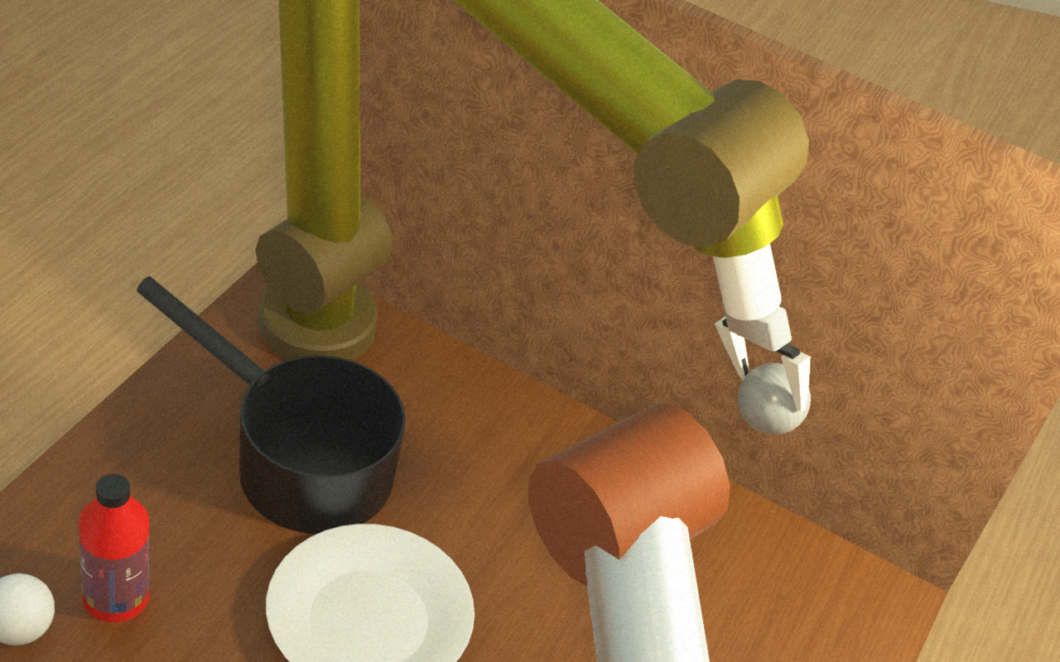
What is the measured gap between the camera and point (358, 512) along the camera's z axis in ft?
5.55

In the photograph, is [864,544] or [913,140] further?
[864,544]

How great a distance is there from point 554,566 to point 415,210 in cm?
56.3

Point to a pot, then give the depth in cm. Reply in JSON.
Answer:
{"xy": [305, 430], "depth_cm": 178.8}

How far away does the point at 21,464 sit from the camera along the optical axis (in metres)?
2.51

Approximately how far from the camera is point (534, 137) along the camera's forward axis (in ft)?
6.25

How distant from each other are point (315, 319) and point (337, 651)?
0.41 metres

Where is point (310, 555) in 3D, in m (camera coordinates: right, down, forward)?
(-0.223, 0.228, 1.653)

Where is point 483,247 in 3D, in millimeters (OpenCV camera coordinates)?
(-59, -105, 2051)

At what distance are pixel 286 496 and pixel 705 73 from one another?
62.6cm

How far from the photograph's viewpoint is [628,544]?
119.8 centimetres

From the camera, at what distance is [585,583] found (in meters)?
1.25

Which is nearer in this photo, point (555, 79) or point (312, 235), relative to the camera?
point (555, 79)

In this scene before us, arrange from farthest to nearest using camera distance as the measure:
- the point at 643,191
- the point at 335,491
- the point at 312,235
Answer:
the point at 312,235 → the point at 335,491 → the point at 643,191

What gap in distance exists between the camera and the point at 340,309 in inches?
72.74

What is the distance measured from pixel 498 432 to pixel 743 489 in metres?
0.28

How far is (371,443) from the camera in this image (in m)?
1.79

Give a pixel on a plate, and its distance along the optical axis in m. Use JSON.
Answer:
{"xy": [369, 599], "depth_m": 1.644}

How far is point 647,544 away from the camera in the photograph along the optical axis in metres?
1.20
